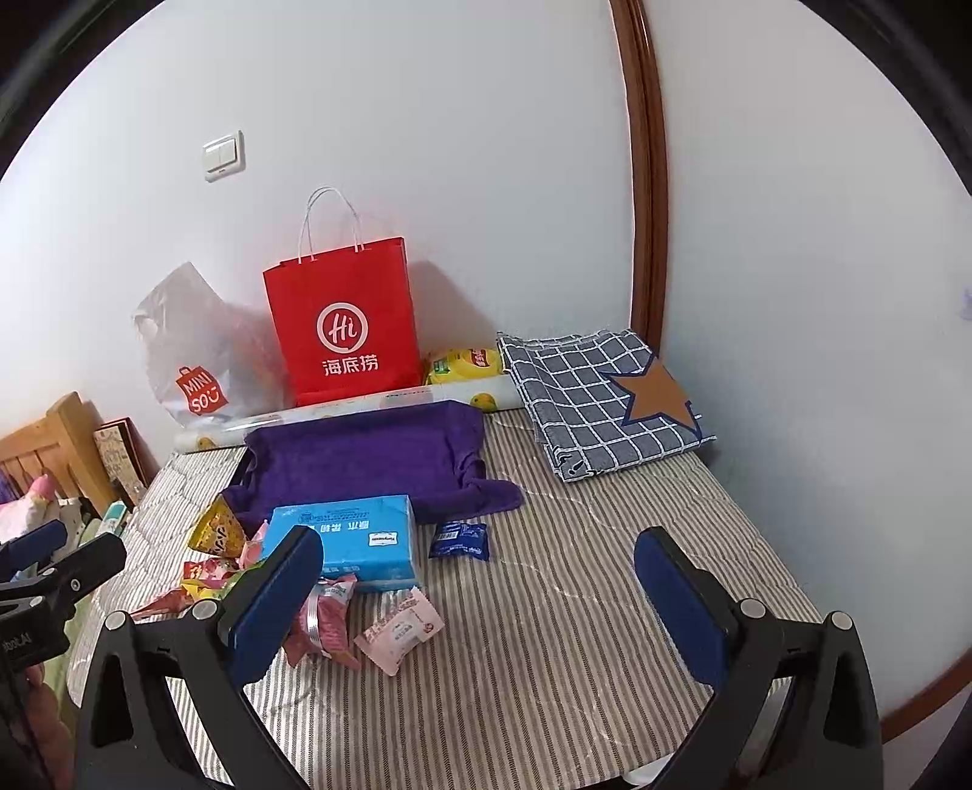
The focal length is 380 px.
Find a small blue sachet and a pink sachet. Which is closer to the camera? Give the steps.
Small blue sachet: at (458, 541), depth ≈ 36.7 cm
Pink sachet: at (397, 629), depth ≈ 28.0 cm
Depths: 28.0 < 36.7
Answer: pink sachet
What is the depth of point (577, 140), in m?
0.54
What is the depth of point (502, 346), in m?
0.60
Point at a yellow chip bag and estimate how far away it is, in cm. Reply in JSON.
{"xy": [464, 365], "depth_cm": 65.5}
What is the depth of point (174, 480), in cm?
48.5
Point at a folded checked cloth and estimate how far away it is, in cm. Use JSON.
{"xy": [608, 401], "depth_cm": 55.0}
